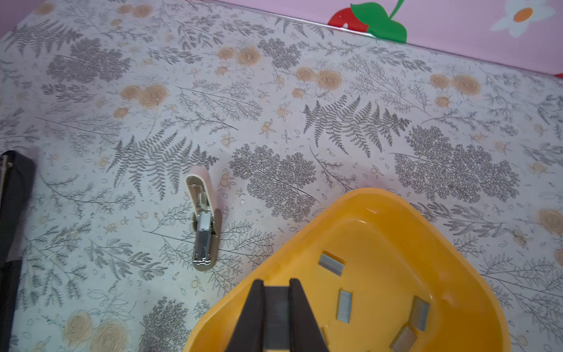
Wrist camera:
Question: In terms of distance to the camera, which is greater: the spot at 313,35 or the spot at 287,220? Format: JSON
Answer: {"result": "spot at 313,35"}

Question: Length of the straight line joining the spot at 191,18 and the spot at 287,220 (cm)? Format: JSON
Answer: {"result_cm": 42.0}

Question: How far into the scene is the spot at 191,18, counting from the camera (cm)? Format: JSON
Answer: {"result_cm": 40.8}

Question: What distance separates the spot at 72,165 from the spot at 88,312 (cm)? Format: JSON
Answer: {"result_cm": 19.2}

Question: As seen in the photo, which lies farther from the camera: the spot at 72,165 or the spot at 374,19? Format: JSON
Answer: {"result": "spot at 374,19"}

